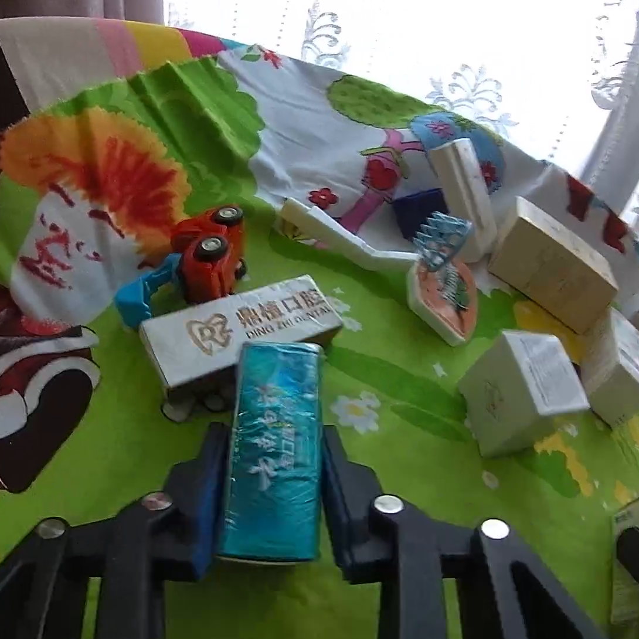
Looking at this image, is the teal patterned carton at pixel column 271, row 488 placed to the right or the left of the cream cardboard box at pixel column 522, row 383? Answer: left
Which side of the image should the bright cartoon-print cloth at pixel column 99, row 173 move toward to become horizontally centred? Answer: right
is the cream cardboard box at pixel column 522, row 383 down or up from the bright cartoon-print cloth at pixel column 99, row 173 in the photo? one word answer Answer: down
